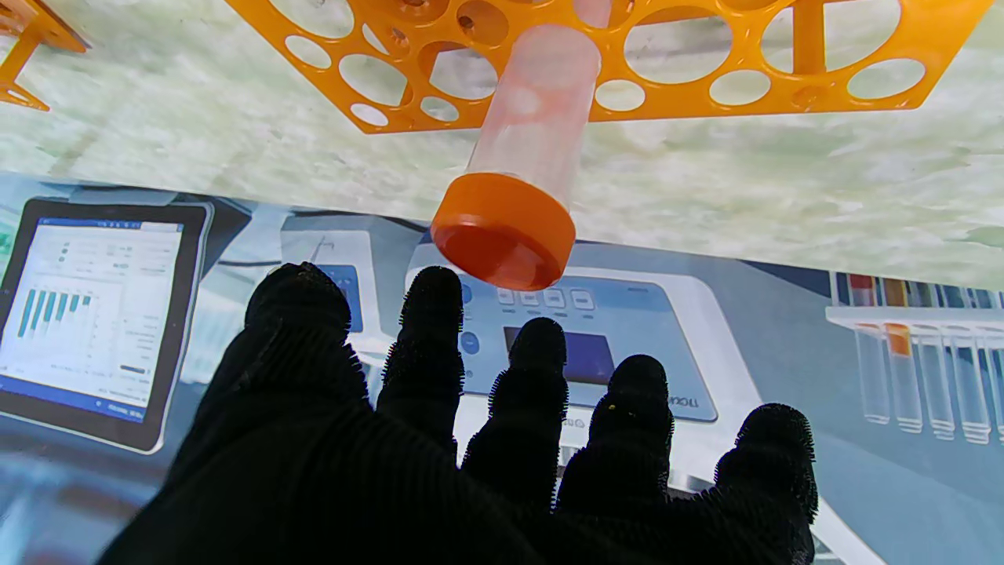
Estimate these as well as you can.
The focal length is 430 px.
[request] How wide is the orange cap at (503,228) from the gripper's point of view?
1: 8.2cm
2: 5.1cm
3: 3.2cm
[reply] 3: 3.2cm
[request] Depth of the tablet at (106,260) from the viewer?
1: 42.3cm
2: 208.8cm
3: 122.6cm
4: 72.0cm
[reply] 4: 72.0cm
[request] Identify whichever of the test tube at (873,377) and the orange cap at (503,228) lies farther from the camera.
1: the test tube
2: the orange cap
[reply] 1: the test tube
